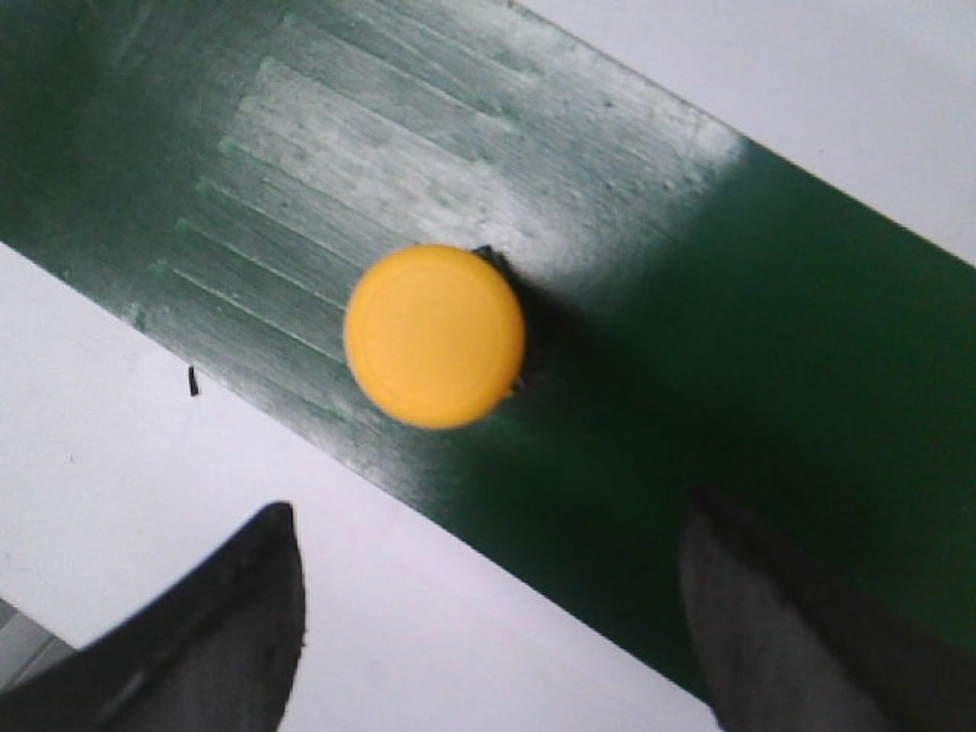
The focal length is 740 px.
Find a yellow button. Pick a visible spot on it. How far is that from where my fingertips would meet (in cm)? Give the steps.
Where the fingertips would meet: pixel (497, 552), depth ≈ 11.7 cm
Yellow button: pixel (435, 327), depth ≈ 15.1 cm
Ahead = object depth − fingertip depth = 15.1 − 11.7 = 3.4 cm
Right of the fingertips ≈ -1.2 cm
Down from the fingertips ≈ -3.6 cm
Distance = √(ahead² + right² + down²) = √(3.4² + (-1.2)² + (-3.6)²) = 5.1 cm
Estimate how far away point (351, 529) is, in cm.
30.8
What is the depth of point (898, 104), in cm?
25.8
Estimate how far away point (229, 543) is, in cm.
9.8
